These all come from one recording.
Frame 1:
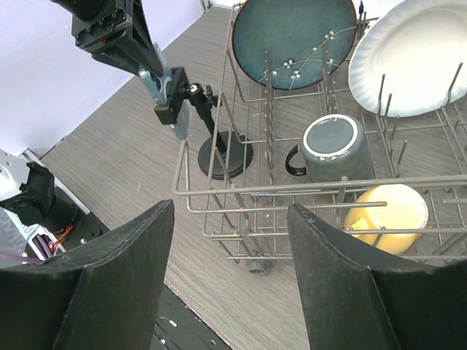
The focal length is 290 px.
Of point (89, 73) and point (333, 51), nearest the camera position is point (333, 51).
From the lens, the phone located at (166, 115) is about 401 millimetres away.
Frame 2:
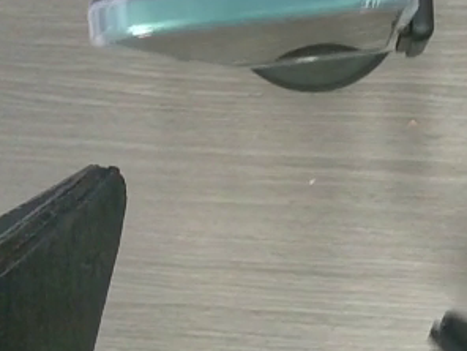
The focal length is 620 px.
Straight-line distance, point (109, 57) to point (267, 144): 115 millimetres.
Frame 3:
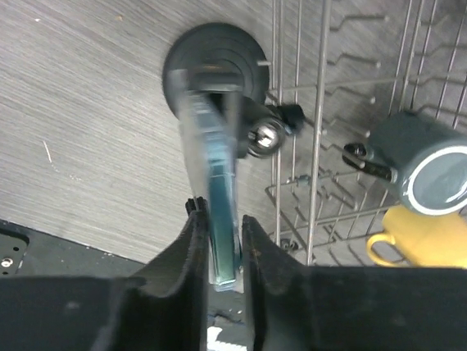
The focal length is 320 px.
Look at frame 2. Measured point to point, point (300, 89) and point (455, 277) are 145 millimetres apart.
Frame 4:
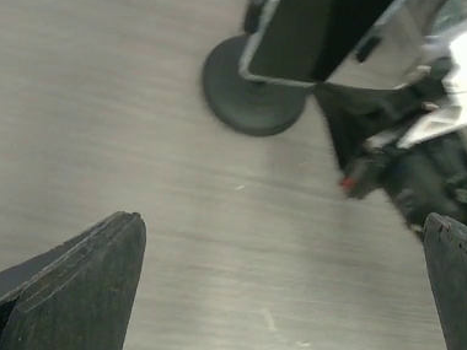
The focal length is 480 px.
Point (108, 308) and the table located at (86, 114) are 369 millimetres apart.
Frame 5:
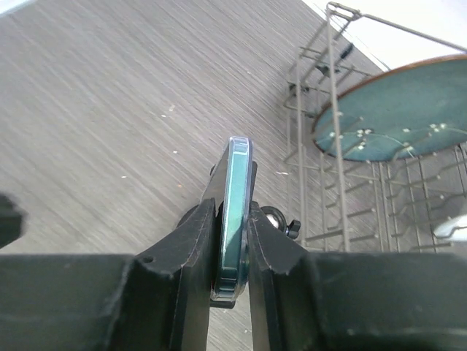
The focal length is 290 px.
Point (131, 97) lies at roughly 391 millimetres from the camera.
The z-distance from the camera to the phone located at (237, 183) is 119 millimetres.
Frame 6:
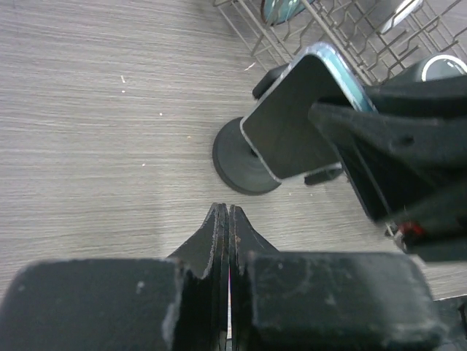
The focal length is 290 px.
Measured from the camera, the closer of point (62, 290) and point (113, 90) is point (62, 290).
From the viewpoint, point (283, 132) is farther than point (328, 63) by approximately 80 millimetres.
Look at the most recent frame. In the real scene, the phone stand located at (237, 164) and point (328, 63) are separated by 235 millimetres, point to point.
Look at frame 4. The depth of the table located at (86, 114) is 468 millimetres.
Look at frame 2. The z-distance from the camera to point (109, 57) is 398 millimetres.
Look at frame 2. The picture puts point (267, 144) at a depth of 380 millimetres.
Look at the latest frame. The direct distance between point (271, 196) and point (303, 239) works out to 74 millimetres.
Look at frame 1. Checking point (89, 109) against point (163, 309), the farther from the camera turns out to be point (89, 109).
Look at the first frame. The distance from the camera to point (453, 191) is 414 millimetres.
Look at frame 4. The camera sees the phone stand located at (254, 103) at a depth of 480 millimetres.
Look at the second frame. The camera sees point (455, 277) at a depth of 361 millimetres.
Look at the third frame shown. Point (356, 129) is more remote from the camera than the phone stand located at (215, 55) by 83 millimetres.
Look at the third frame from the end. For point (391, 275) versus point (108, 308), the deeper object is point (391, 275).
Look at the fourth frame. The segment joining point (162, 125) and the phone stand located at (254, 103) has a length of 92 millimetres.
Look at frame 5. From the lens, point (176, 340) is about 68 millimetres away.
